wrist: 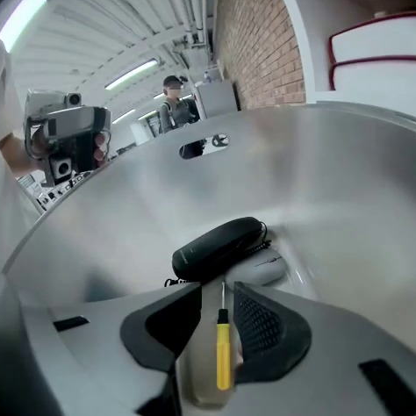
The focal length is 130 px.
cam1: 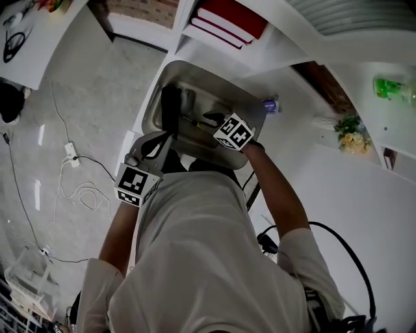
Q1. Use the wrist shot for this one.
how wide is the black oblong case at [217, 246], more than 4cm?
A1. yes

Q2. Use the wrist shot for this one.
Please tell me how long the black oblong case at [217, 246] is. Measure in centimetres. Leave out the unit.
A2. 19.0

